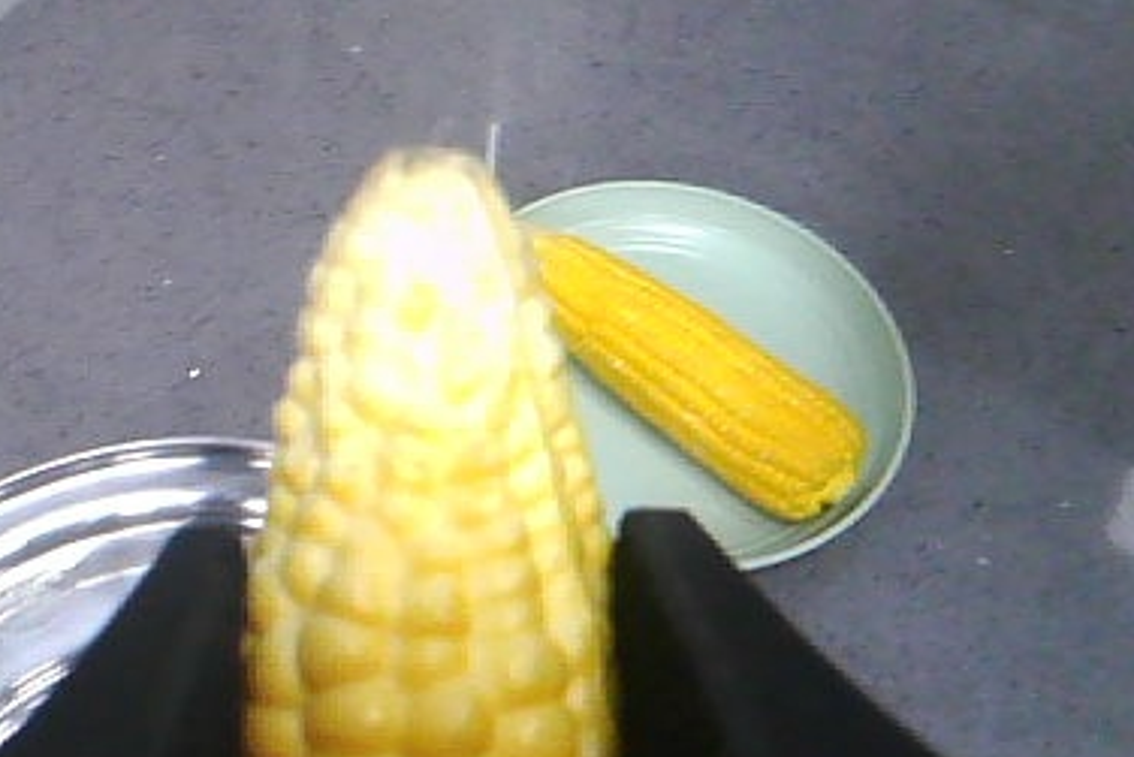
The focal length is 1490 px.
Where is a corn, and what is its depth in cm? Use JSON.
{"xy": [740, 411], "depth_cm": 56.9}
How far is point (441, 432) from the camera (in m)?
0.110
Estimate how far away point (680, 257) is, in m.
0.660
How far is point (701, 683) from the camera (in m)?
0.085
